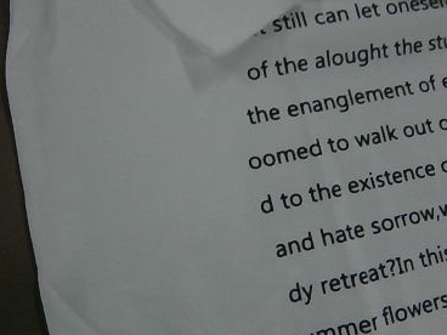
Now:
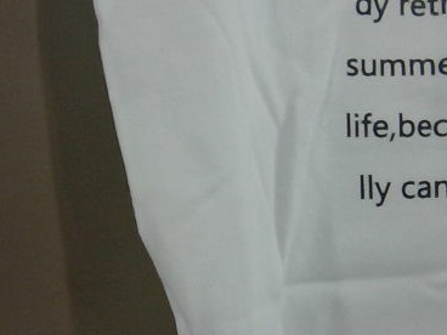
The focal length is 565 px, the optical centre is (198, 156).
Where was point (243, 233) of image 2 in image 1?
out of view
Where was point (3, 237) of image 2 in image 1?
out of view
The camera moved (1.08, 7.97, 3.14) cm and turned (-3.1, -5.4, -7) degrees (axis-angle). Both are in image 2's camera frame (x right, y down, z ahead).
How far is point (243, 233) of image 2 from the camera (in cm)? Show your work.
Same point in image 1: out of view, so can't triangulate
Estimated depth ≈ 17.5 cm
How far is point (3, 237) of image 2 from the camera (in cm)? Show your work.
Same point in image 1: out of view, so can't triangulate
Estimated depth ≈ 19.6 cm
